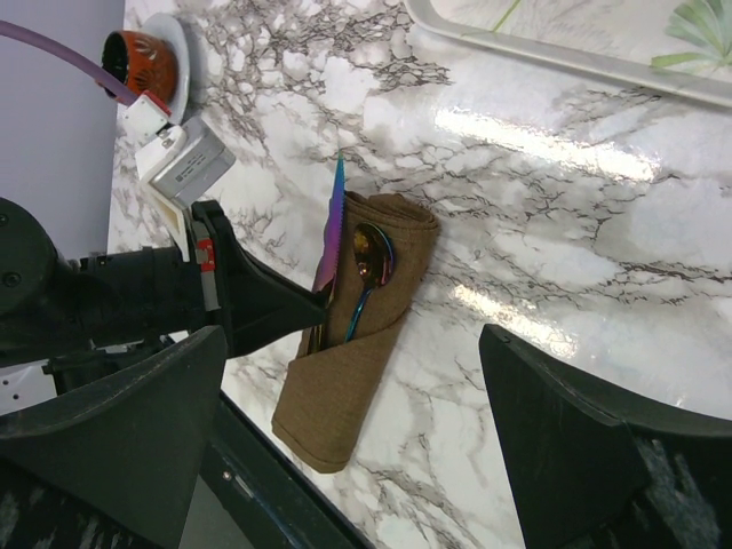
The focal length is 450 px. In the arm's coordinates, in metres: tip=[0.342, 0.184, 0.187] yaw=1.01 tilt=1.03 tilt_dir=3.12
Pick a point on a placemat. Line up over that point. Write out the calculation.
Placemat: pixel (572, 29)
Spot straight below the gripper: (537, 296)
Gap right in the image ≈ 0.024 m
Gap up in the image ≈ 0.151 m
Image right, in the arm's axes = (cos(yaw), sin(yaw)) = (cos(1.01), sin(1.01)) = (0.532, 0.847)
Image up, in the arm's axes = (-sin(yaw), cos(yaw)) = (-0.847, 0.532)
Move = gap right * image right + gap up * image up = 0.024 * (0.532, 0.847) + 0.151 * (-0.847, 0.532) = (-0.115, 0.101) m
New position = tip + move = (0.342, 0.184) + (-0.115, 0.101) = (0.227, 0.285) m
Distance to move = sqrt((-0.115)^2 + 0.101^2) = 0.153 m
Lined up to begin with (within 0.02 m)? 0.153 >= 0.02, so no
